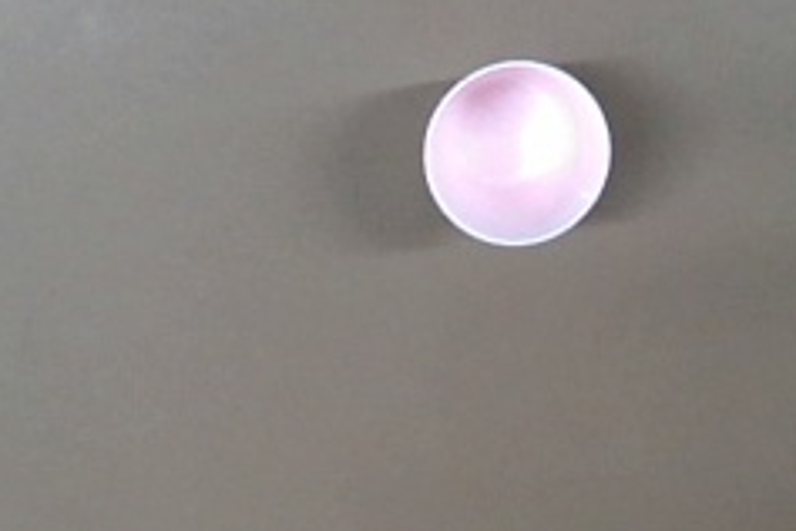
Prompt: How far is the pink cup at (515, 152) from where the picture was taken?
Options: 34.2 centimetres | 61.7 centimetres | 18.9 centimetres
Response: 61.7 centimetres

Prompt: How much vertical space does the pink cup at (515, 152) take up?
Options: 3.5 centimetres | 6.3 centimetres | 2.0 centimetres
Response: 6.3 centimetres

